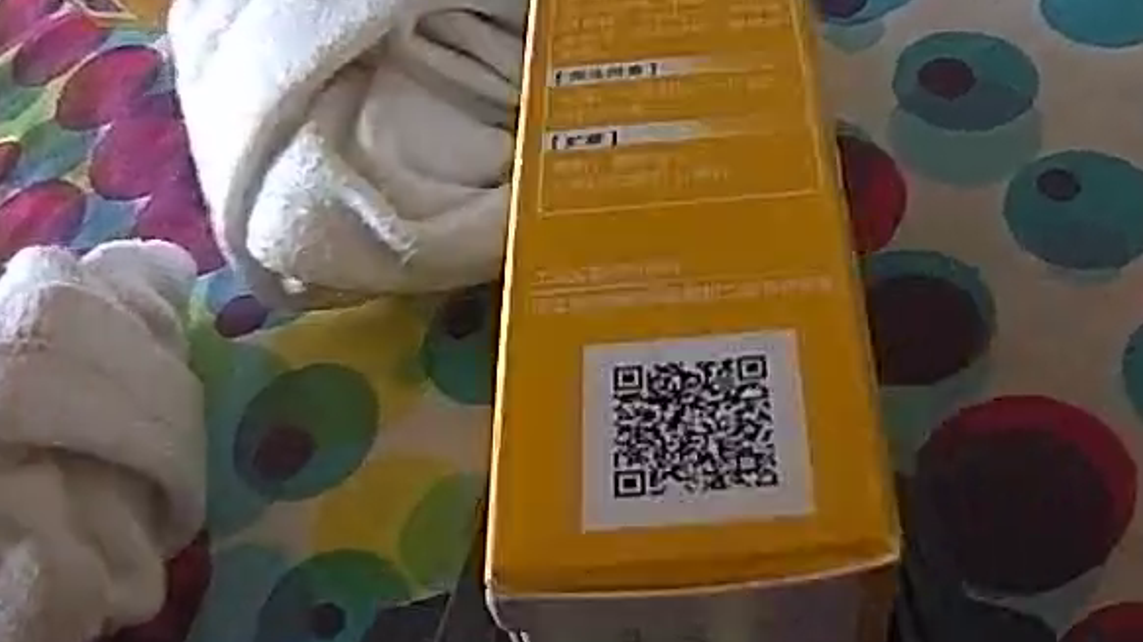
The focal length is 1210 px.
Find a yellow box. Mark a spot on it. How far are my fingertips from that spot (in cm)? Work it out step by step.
Where the fingertips would meet: pixel (718, 534), depth: about 12.9 cm
Yellow box: pixel (684, 264), depth: about 10.0 cm
Ahead = object depth - fingertip depth = 10.0 - 12.9 = -2.9 cm
Right of the fingertips: about -0.3 cm
Down from the fingertips: about -3.1 cm
Straight-line distance = sqrt(ahead^2 + right^2 + down^2) = sqrt((-2.9)^2 + (-0.3)^2 + (-3.1)^2) = 4.3 cm
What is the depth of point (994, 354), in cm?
16.2
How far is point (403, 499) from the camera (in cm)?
16.1
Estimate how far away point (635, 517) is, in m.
0.085
